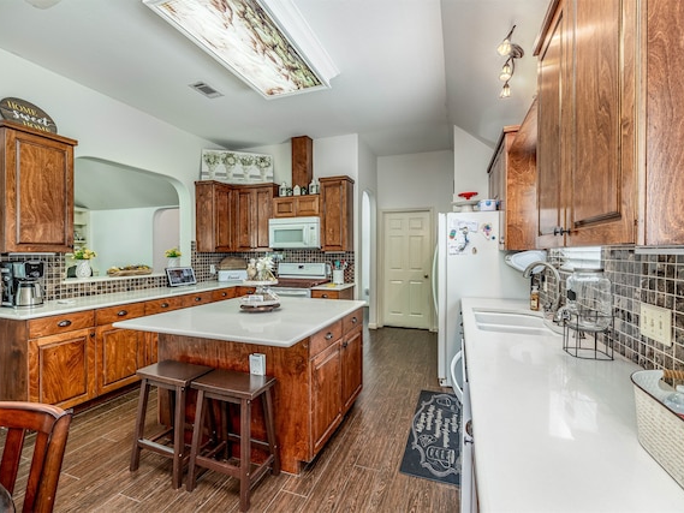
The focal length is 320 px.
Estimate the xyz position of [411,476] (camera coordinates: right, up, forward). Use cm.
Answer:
(41, -130, 187)

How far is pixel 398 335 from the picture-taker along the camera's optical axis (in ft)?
16.4

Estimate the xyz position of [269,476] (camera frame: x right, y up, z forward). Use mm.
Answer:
(-421, -1294, 1889)

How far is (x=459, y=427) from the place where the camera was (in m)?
2.35

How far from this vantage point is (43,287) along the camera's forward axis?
2942 millimetres

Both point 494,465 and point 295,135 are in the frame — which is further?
point 295,135

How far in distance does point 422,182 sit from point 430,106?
5.82 ft

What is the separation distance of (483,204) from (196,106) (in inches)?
132

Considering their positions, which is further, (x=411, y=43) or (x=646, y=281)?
(x=411, y=43)

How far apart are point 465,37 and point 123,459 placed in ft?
11.8

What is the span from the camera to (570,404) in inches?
37.0

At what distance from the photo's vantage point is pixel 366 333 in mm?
5249

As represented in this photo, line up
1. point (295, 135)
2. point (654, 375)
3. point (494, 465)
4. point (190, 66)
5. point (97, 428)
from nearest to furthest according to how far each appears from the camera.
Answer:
point (494, 465), point (654, 375), point (97, 428), point (190, 66), point (295, 135)

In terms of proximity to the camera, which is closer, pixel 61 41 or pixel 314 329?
pixel 314 329

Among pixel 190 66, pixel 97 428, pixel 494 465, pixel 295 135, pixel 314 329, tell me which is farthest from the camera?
pixel 295 135

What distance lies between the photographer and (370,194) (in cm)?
538

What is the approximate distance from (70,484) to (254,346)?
125 cm

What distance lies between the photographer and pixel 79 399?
104 inches

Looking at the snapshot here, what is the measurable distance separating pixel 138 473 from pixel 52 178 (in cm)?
244

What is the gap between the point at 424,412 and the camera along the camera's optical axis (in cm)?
259

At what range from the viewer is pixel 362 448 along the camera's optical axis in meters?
2.14

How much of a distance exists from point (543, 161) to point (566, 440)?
3.54 ft

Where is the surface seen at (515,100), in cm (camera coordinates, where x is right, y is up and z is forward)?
(143, 128, 258)
